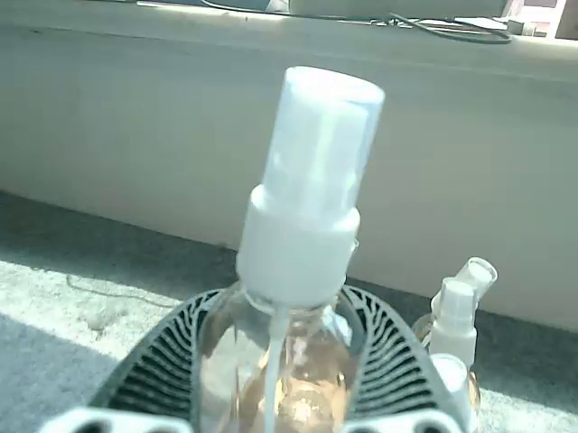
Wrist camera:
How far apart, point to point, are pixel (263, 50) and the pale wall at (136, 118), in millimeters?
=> 186 mm
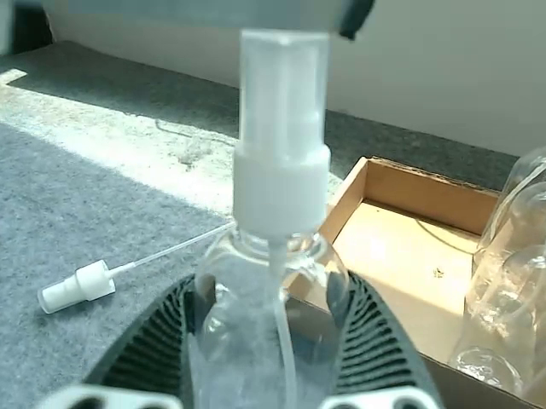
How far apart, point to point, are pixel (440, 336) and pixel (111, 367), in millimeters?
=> 208 mm
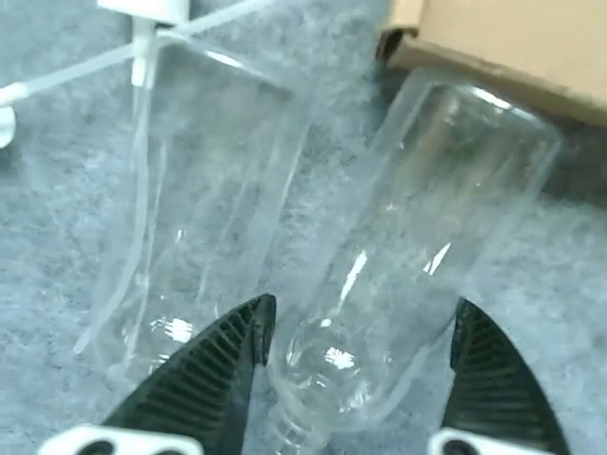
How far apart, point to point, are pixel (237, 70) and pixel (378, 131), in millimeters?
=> 44 mm
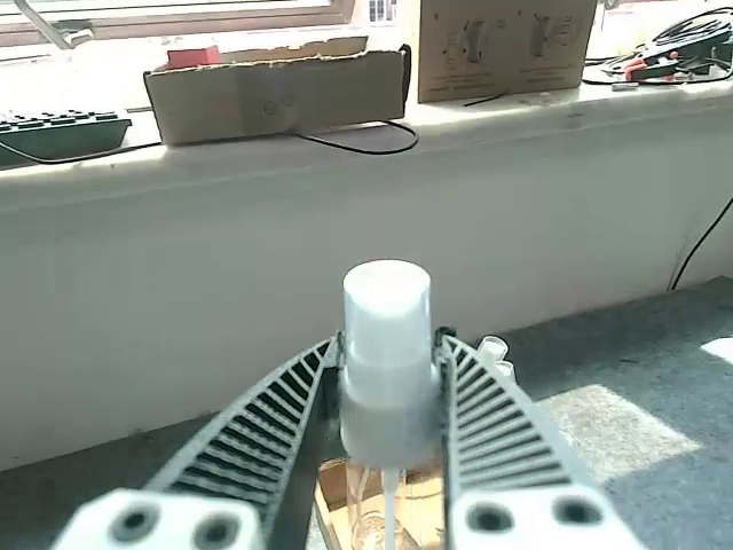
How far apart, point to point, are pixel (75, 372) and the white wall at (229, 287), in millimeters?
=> 147 mm
